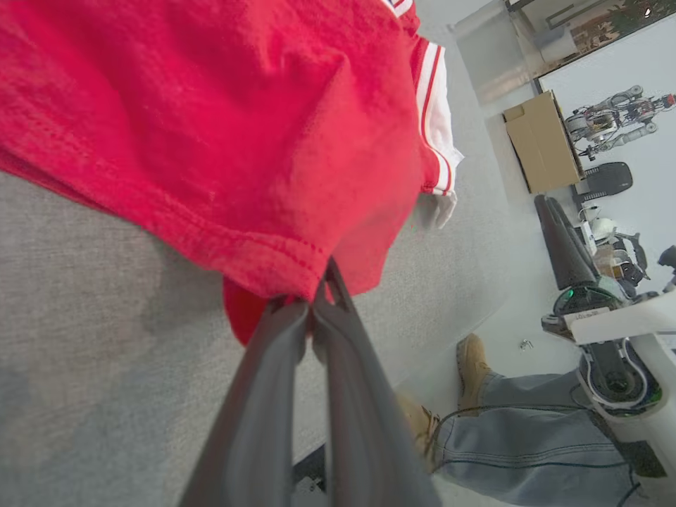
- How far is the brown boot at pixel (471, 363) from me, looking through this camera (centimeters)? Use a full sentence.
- From the lens, the brown boot at pixel (471, 363) is about 108.5 cm away.
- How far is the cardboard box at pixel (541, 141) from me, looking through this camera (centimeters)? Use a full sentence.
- From the lens, the cardboard box at pixel (541, 141) is about 235.3 cm away.
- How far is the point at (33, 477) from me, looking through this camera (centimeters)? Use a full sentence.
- From the lens, the point at (33, 477) is about 10.2 cm away.
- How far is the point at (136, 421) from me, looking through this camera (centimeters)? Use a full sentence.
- From the lens, the point at (136, 421) is about 12.9 cm away.
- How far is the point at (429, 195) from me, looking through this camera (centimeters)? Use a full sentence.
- From the lens, the point at (429, 195) is about 34.2 cm away.
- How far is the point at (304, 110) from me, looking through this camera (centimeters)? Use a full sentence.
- From the lens, the point at (304, 110) is about 14.5 cm away.
